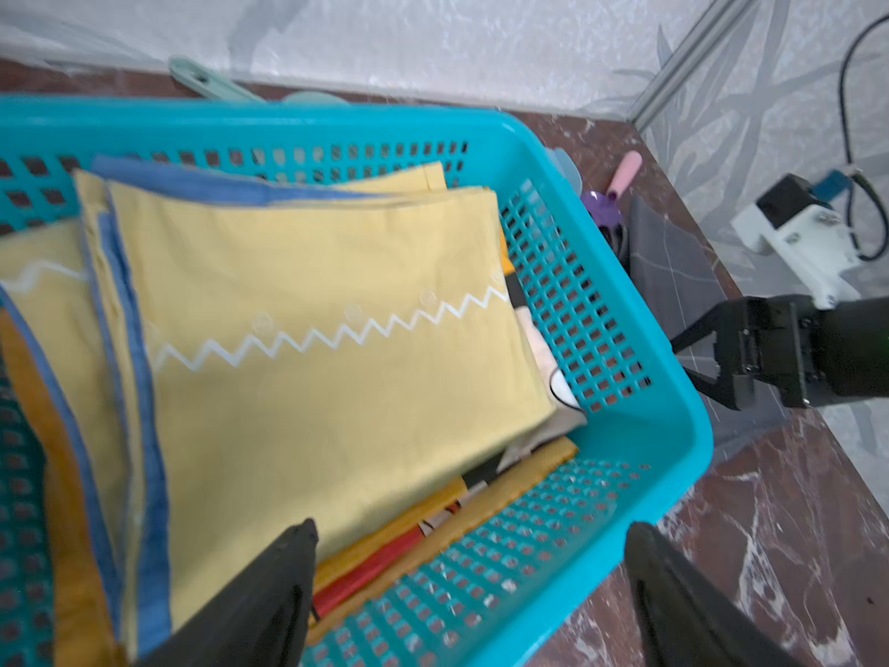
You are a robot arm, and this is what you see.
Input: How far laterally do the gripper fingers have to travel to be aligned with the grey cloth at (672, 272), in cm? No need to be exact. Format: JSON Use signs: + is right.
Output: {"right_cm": 24}
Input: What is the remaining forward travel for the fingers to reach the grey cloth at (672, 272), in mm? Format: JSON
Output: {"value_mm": 361}
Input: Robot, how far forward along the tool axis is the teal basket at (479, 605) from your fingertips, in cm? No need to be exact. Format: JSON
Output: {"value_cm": 3}
